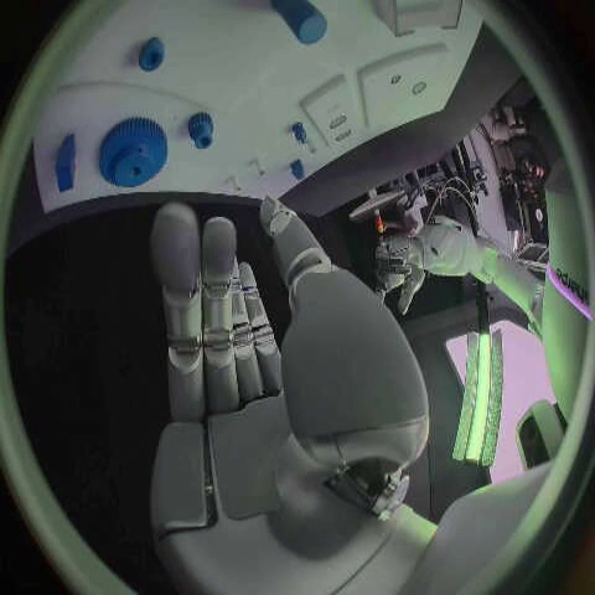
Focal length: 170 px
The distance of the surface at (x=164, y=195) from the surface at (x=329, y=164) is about 0.286 m.
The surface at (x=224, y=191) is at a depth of 0.228 m.
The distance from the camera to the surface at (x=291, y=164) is 0.242 m.
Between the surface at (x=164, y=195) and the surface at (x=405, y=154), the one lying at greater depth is the surface at (x=405, y=154).
